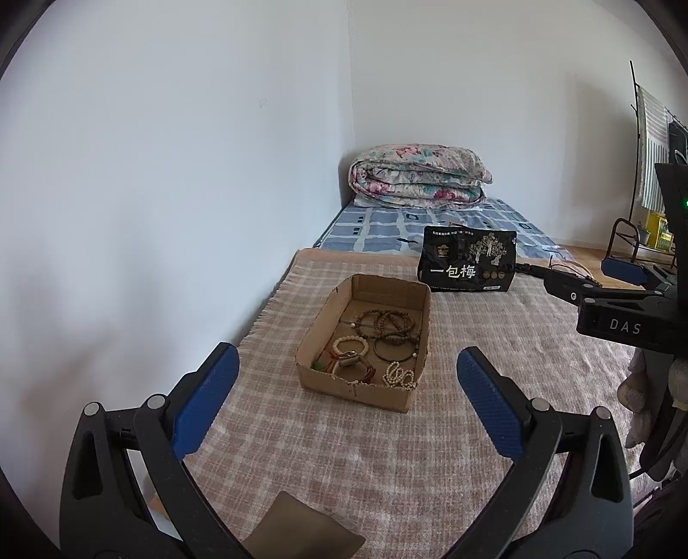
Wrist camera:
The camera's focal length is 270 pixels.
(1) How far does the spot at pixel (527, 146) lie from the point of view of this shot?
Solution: 55 in
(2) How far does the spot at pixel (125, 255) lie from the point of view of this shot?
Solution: 9 in
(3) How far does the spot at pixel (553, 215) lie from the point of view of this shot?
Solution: 61 in
